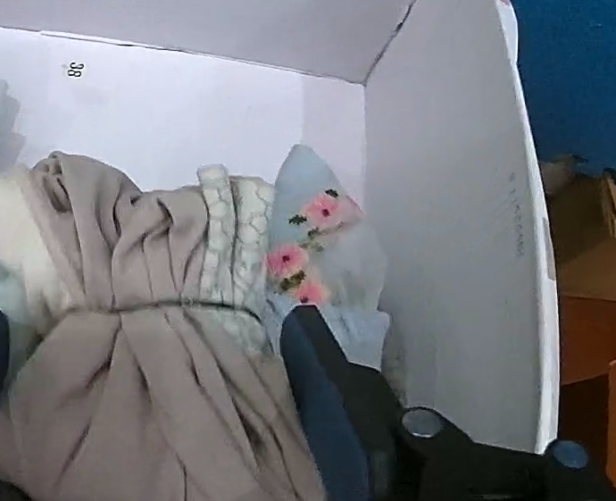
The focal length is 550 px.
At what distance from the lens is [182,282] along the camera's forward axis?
0.405 ft

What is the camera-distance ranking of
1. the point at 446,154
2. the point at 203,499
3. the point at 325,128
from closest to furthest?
1. the point at 203,499
2. the point at 446,154
3. the point at 325,128

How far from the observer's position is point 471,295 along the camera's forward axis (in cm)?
15.3

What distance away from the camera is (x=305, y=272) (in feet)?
0.497

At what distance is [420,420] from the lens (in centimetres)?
8.9

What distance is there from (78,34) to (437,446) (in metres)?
0.240

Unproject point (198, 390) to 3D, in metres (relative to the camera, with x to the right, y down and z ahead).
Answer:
(-0.022, 0.030, 0.112)

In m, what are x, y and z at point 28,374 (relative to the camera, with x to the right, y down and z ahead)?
(-0.058, 0.028, 0.105)

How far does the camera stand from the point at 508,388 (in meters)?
0.126

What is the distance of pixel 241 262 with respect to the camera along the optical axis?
13.2cm

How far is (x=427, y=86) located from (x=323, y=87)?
7.6 centimetres

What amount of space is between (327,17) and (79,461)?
0.648ft

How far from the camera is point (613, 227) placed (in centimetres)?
62.4

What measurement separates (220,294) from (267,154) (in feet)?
0.423

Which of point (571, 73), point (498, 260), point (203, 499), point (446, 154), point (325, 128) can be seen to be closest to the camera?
point (203, 499)

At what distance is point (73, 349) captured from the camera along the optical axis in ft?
0.359

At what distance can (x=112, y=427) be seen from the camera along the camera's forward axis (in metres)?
0.107

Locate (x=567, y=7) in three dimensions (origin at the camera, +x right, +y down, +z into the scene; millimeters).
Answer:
(237, -189, 404)

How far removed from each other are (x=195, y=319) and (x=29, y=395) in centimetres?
4.0

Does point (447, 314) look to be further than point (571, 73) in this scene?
No

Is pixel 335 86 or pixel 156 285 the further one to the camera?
pixel 335 86

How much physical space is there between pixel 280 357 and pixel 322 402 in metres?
0.025

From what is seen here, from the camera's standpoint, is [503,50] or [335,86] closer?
[503,50]
